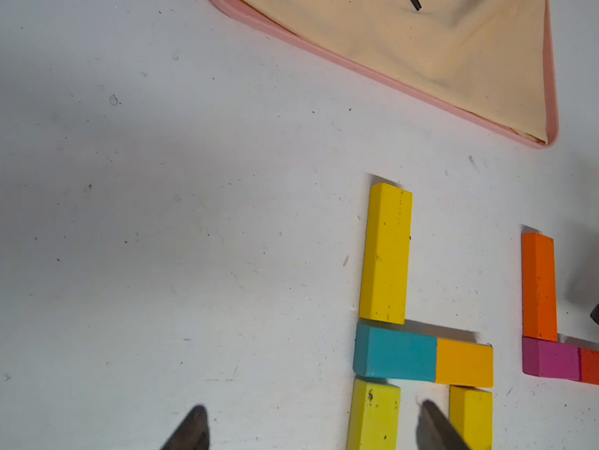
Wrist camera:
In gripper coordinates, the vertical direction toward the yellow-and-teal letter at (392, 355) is down.
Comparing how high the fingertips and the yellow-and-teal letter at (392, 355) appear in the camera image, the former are lower.
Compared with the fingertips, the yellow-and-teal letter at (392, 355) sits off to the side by 0.055 metres to the right.
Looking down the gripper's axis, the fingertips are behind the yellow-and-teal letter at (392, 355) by 0.111 metres.
